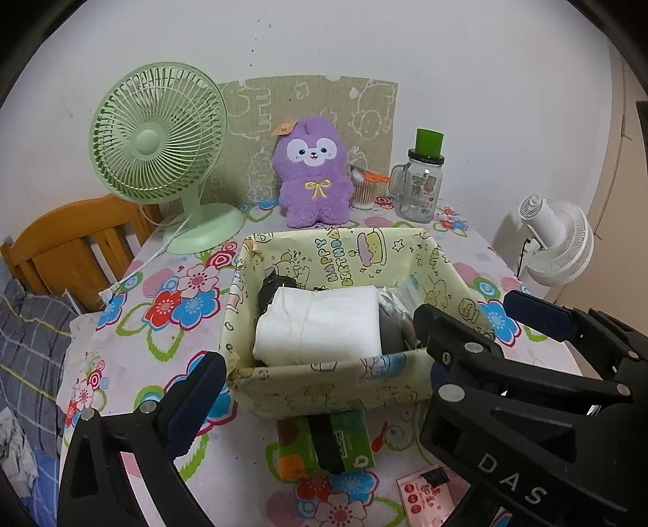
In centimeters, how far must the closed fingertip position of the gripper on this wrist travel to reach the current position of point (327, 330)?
3.6

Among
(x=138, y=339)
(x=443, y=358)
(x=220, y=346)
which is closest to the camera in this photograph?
(x=443, y=358)

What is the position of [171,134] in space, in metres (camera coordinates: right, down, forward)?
(-0.196, -0.188, 0.228)

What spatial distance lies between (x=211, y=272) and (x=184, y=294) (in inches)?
2.22

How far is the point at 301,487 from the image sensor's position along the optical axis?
152 mm

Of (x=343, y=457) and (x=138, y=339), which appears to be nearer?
(x=343, y=457)

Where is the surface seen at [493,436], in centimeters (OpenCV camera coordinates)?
(3.7, 3.4, 3.8)

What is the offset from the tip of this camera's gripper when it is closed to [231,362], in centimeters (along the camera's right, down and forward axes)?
(-5.8, 1.3, 0.9)

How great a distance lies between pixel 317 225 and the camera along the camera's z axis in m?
0.451

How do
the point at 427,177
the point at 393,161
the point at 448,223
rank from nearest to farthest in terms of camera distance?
the point at 427,177
the point at 448,223
the point at 393,161

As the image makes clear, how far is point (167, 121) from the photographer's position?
213 mm

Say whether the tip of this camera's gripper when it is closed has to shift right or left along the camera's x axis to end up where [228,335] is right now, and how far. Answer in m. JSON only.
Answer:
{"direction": "left", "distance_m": 0.064}

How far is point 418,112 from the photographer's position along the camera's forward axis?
43.4 cm

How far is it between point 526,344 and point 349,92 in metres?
0.544

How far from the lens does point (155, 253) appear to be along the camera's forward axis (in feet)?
1.271

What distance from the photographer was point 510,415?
4.1 cm

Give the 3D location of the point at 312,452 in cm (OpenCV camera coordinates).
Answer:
(-1.1, 12.7, 15.7)

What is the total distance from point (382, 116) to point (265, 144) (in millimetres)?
258

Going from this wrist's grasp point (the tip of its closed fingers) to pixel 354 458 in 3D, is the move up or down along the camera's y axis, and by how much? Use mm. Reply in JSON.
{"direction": "down", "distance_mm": 97}

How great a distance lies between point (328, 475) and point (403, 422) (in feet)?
0.284

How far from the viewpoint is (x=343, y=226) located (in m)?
0.447

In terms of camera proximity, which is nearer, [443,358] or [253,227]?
[443,358]

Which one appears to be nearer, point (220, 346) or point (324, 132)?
point (220, 346)

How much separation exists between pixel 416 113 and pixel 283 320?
1.764ft

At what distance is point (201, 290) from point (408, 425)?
12.08 inches

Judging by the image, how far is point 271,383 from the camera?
13.3 cm

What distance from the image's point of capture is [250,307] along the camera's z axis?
0.203 meters
